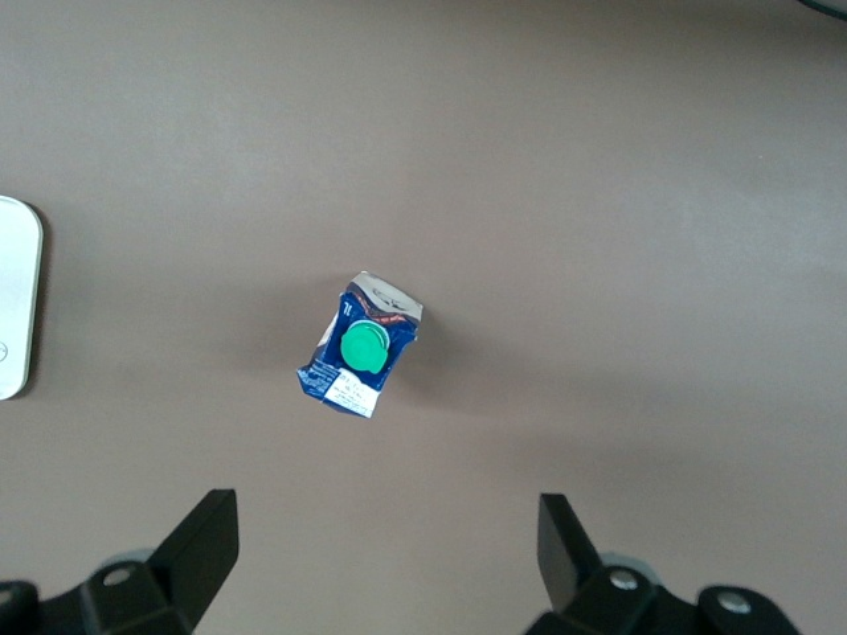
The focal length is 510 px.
Getting the TCP in line with the green cap near (365, 340) takes 29 mm to the left and 24 mm up.
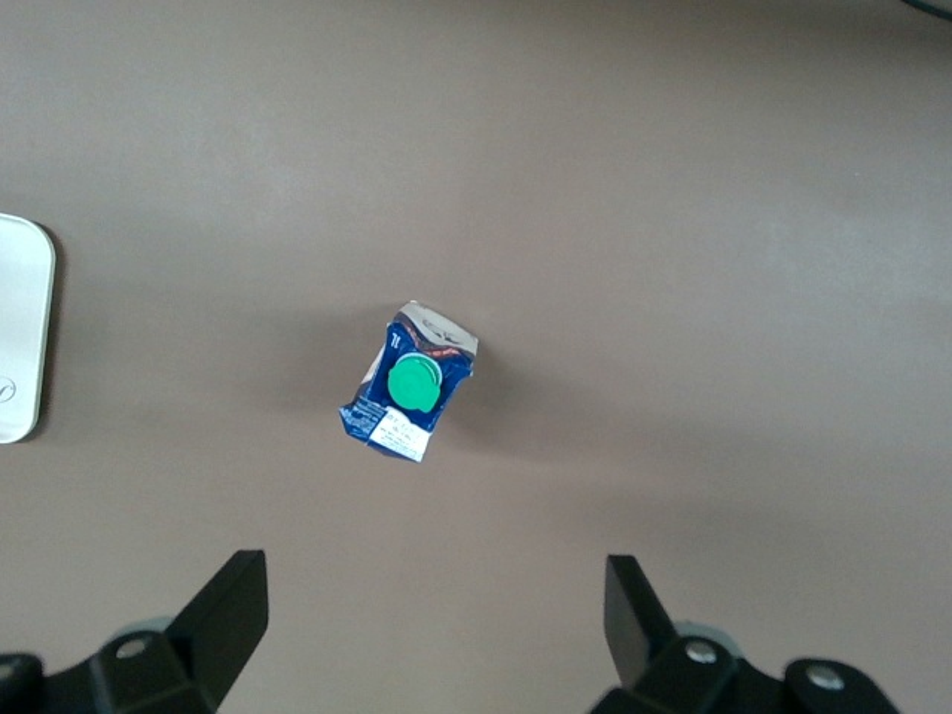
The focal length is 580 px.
Getting the TCP in line with the green cap near (414, 378) takes 28 mm to the left and 26 mm up.
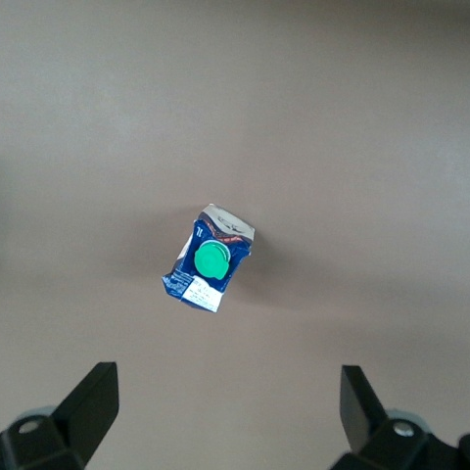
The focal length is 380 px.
Getting the TCP in line with the green cap near (212, 254) takes 29 mm to the left and 21 mm up.
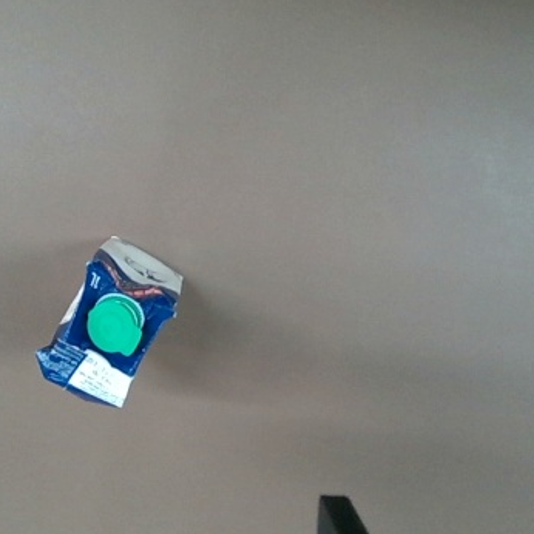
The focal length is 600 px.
Getting the TCP in line with the green cap near (116, 317) takes 29 mm to the left and 23 mm up.
